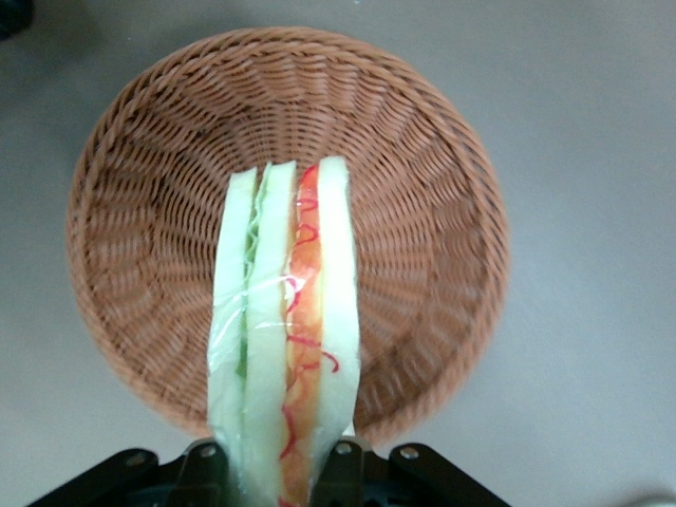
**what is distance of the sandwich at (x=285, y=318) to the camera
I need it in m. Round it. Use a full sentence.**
Along the camera's viewing axis, the sandwich at (x=285, y=318) is 0.13 m out.

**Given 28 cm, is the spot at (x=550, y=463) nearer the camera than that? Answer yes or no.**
No

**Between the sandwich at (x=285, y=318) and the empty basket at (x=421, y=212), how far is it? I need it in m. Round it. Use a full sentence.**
The direct distance between the empty basket at (x=421, y=212) and the sandwich at (x=285, y=318) works out to 0.19 m.

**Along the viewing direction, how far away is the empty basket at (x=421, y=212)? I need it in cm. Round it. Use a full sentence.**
Looking through the camera, the empty basket at (x=421, y=212) is about 30 cm away.

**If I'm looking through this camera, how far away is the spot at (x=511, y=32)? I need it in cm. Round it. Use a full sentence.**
Looking through the camera, the spot at (x=511, y=32) is about 28 cm away.

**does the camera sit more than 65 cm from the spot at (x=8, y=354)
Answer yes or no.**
No

